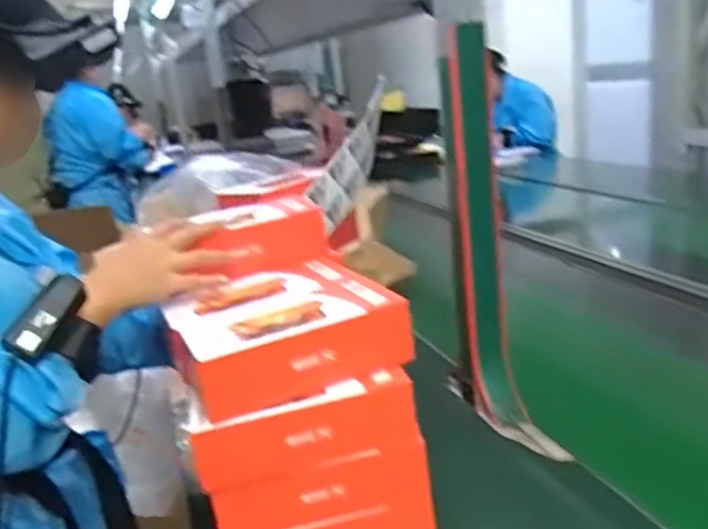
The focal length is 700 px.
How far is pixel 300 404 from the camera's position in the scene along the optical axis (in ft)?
1.848

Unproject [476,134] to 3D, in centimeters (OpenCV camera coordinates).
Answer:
(13.4, -14.2, 76.1)

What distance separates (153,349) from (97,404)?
0.440 metres

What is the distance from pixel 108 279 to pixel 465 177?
391mm

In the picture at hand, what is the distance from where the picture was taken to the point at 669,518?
5.902ft

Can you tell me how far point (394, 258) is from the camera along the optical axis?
1.309m

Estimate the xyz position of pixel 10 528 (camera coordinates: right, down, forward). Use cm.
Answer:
(-30.7, 23.6, 62.6)

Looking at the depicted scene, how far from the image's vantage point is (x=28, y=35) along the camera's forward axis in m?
0.606

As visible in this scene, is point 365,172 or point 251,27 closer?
point 365,172

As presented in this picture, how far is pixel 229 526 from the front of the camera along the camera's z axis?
57.5 centimetres

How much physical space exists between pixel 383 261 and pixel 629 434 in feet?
3.534

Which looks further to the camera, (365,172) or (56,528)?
(365,172)

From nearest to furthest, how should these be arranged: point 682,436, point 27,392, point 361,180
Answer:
point 27,392 < point 361,180 < point 682,436

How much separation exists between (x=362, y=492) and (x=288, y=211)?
0.295 meters

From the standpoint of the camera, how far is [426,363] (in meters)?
0.984

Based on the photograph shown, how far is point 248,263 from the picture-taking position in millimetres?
733

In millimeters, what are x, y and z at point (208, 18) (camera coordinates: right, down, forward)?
(-512, -870, 2467)

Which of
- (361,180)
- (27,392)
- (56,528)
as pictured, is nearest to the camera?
(27,392)

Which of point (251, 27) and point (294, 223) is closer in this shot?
point (294, 223)

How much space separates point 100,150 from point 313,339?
2.465m

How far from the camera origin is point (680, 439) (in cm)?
183.1

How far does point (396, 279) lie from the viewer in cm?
131.6

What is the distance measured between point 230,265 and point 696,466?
153.8 cm
